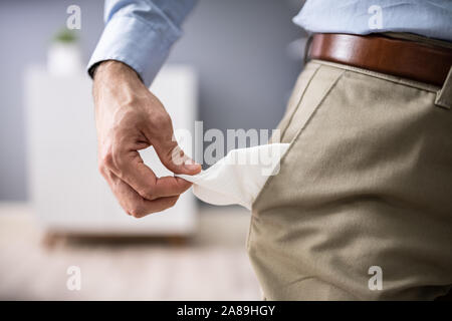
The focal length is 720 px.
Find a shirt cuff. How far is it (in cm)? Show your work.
Position in the image: (136, 45)
Opposite edges: (97, 45), (170, 45)
Size in pixels = 170 - 97 = 73 px
Actual size ≈ 8.9 cm
Distance from the camera = focal length * actual size / size in pixels = 720 * 8.9 / 73 = 87.8 cm
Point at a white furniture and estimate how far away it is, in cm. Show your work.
Position in the image: (77, 162)
Opposite edges: (25, 75), (172, 234)
Size in pixels = sqrt((172 - 25)^2 + (234 - 75)^2) = 217 px
Actual size ≈ 72.1 cm
Distance from the camera = focal length * actual size / size in pixels = 720 * 72.1 / 217 = 239.2 cm
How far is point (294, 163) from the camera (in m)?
0.799
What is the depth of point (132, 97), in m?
0.809
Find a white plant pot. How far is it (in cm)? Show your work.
Position in the image: (64, 59)
Opposite edges: (47, 54), (81, 64)
Size in pixels = sqrt((81 - 47)^2 + (64 - 54)^2) = 35 px
Actual size ≈ 12.2 cm
Distance from the camera = focal length * actual size / size in pixels = 720 * 12.2 / 35 = 251.0 cm
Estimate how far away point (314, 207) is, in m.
0.807
